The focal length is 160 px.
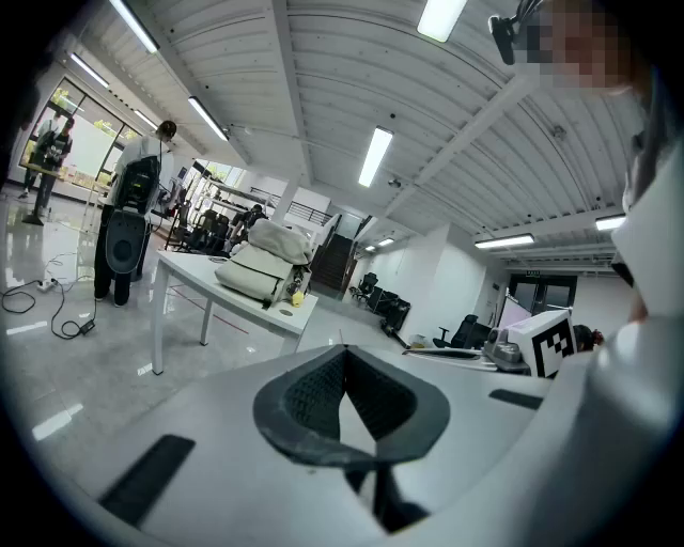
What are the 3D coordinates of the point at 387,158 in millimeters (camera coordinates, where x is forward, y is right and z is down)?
(2261, 709, -1786)

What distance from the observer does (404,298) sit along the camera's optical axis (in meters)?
4.049

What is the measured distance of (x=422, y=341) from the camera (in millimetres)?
3194

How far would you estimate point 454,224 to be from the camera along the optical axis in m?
3.314

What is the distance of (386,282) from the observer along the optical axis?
507.3 cm

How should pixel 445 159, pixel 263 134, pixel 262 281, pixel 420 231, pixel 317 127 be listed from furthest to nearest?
pixel 420 231 → pixel 263 134 → pixel 317 127 → pixel 445 159 → pixel 262 281

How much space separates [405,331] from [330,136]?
425.2cm

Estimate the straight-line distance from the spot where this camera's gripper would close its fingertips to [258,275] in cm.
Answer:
61.7

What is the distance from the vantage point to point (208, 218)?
9.052 ft

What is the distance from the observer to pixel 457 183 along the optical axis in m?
2.050

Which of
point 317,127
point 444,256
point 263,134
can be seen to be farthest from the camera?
point 444,256

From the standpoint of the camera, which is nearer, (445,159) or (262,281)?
(262,281)

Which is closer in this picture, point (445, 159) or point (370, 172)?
point (445, 159)

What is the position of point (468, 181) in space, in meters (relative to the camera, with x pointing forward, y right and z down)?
(1.884, 1.878, -1.323)

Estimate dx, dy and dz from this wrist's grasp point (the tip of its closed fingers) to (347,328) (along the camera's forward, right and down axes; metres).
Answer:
(3.050, 0.082, 1.160)

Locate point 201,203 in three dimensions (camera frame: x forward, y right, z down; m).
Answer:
(3.221, -3.692, -1.708)

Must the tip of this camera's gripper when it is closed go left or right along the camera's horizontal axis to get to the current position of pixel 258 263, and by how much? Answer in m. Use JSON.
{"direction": "left", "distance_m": 0.369}

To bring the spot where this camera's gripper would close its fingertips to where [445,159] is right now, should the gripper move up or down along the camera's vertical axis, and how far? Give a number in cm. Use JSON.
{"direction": "up", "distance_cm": 147.0}

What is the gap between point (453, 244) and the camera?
10.888ft

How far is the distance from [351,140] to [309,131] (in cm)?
75.5

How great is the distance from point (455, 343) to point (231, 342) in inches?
149.56

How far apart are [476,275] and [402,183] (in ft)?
9.594

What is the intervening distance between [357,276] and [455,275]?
2.799 meters

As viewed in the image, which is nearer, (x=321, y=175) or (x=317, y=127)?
(x=317, y=127)

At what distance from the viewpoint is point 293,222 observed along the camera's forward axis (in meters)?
4.594

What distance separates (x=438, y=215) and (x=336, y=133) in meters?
2.707

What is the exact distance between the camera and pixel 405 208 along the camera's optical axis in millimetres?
3608
